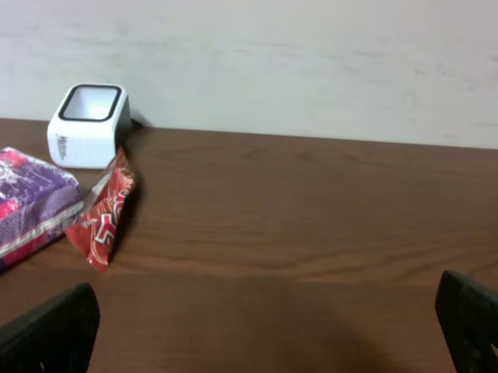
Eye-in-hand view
| end effector lateral offset to the snack packet @ [90, 233] | 161 millimetres to the left. |
| Euclidean distance to the purple packet @ [5, 198] from fingertips | 311 millimetres. |
